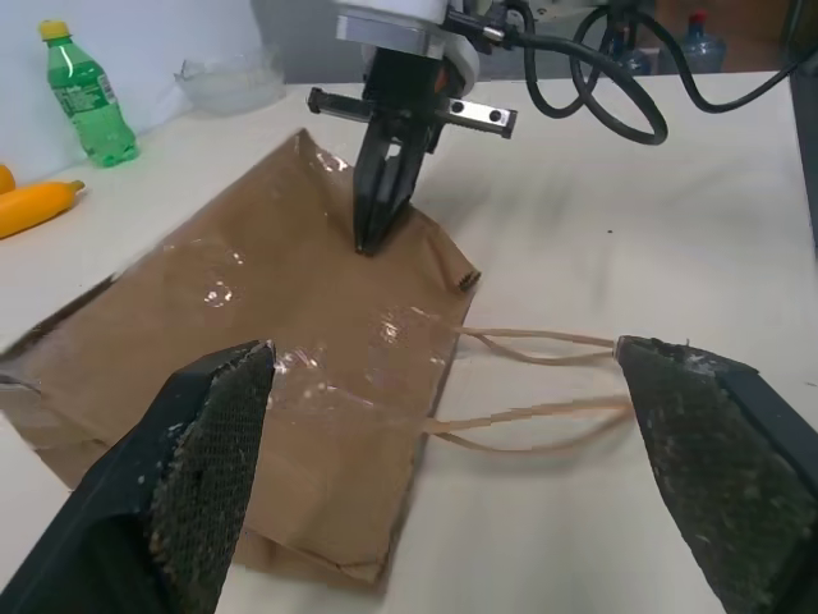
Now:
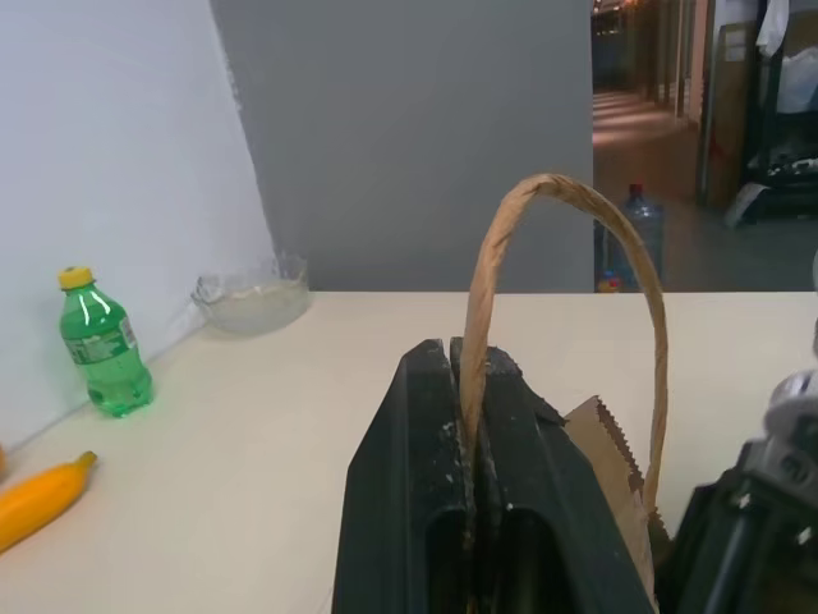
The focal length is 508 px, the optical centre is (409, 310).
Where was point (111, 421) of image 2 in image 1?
[102, 170]
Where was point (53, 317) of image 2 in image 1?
[41, 70]
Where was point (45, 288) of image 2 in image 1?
[33, 43]
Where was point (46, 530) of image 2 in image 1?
[43, 227]
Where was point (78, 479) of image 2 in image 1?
[67, 195]
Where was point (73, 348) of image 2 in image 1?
[60, 97]
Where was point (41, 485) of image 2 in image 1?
[35, 192]
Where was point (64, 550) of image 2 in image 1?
[54, 236]
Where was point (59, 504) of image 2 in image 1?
[51, 210]
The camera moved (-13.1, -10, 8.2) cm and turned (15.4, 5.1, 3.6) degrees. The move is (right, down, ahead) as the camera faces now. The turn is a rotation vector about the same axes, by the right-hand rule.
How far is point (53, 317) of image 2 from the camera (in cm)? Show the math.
In image 1: (41, 70)
Lens distortion: small
With the camera's turn undone = (41, 70) rotated by (-15.4, -5.1, -3.6) degrees = (-9, 235)
Disparity in y = 235 - 317 = -82 px
Pixels from centre = 235 - 310 = -75 px
Depth = (focal length * move down - pixels from centre * move ahead) / disparity = (508 * (-10) - (-75) * 8.2) / (-82) = (-5080 - (-615)) / (-82) = -4465 / (-82) = 54.5 cm
